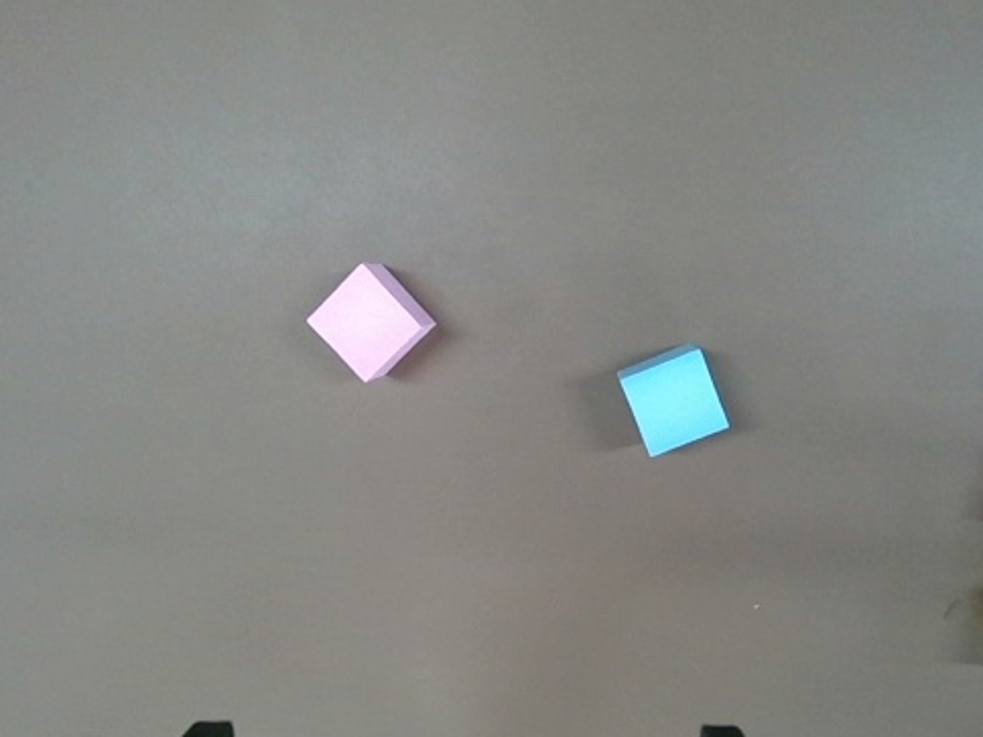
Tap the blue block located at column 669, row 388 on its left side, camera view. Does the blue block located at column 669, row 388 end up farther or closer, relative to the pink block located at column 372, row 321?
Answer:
farther
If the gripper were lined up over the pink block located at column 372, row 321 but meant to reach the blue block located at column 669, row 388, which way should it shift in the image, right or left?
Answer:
right
